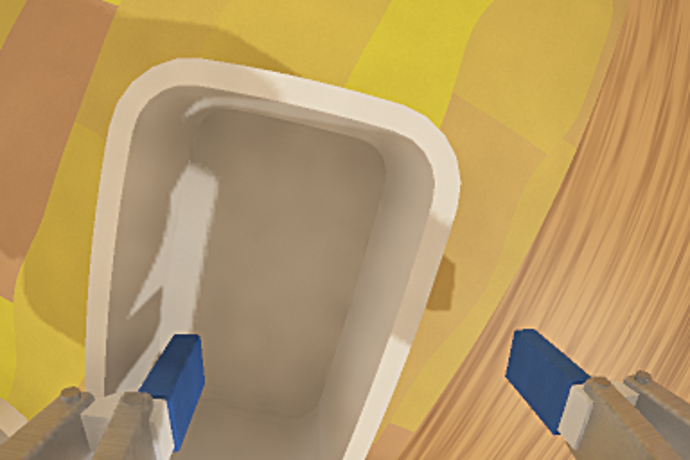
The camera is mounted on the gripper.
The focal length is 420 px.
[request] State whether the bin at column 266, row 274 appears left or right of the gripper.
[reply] Left
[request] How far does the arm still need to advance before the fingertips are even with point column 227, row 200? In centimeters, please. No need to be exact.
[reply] 2 centimeters
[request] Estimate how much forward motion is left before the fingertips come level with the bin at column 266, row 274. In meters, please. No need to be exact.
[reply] 0.02 meters
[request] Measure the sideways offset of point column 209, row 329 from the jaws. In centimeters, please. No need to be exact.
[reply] Left by 5 centimeters
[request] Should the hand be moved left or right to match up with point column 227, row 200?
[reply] Left
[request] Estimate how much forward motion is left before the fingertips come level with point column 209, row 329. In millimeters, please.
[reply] 22 millimeters
